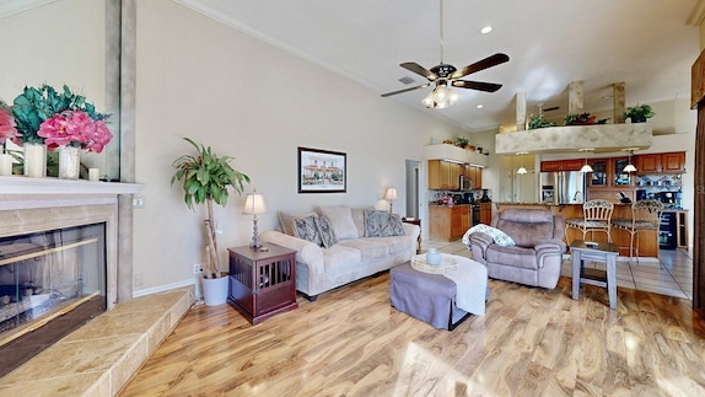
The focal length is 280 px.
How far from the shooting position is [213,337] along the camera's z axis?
99.7 inches

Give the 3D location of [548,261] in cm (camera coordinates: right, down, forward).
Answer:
(245, 78, 360)

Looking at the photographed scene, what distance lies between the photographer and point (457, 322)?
2822 mm

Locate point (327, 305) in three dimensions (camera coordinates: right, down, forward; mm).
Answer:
(-290, 1209, 3255)

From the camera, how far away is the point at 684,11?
129 inches

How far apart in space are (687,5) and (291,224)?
5.30 meters

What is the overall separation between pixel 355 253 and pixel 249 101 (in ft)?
8.15

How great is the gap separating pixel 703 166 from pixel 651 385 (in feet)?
7.63

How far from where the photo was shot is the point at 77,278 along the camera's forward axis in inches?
92.3

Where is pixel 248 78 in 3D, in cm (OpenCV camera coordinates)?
(-141, -163, 376)

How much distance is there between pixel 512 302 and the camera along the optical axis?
10.9 ft

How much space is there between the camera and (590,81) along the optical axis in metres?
5.44

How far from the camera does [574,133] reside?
18.1ft

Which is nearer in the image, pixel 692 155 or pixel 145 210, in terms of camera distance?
pixel 145 210

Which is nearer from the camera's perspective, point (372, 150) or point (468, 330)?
point (468, 330)

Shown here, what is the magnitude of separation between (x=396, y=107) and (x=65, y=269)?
5.91m

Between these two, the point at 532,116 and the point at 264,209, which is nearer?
the point at 264,209

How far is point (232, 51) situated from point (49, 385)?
3.56m

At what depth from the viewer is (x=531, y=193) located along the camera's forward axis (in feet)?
28.8

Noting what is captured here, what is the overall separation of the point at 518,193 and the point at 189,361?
31.2ft

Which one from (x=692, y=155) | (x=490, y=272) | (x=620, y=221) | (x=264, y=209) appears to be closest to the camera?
(x=264, y=209)

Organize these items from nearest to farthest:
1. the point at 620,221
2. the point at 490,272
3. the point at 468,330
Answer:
the point at 468,330 → the point at 490,272 → the point at 620,221

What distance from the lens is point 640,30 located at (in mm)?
3686
